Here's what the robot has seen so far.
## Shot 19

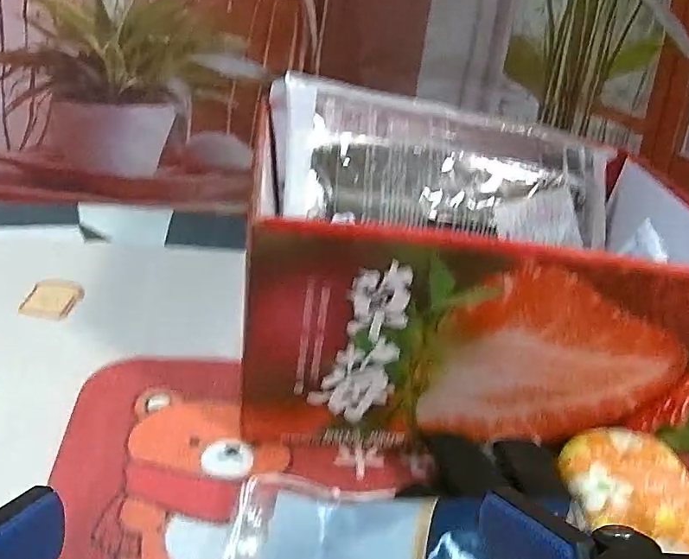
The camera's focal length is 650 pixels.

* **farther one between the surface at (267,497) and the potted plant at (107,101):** The potted plant at (107,101).
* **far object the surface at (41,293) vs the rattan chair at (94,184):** The rattan chair at (94,184).
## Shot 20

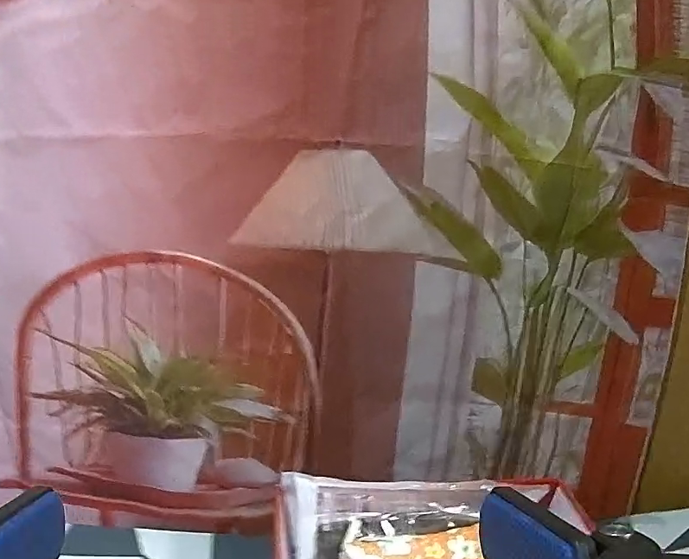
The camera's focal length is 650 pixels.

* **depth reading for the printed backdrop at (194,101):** 68.0 cm.
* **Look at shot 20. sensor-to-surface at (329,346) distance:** 77.5 cm.
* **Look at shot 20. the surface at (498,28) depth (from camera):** 68.6 cm.
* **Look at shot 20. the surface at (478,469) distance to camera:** 83.2 cm.
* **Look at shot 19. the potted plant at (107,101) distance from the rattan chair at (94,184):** 9.7 cm.
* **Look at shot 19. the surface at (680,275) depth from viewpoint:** 28.1 cm.
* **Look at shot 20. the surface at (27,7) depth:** 62.4 cm.
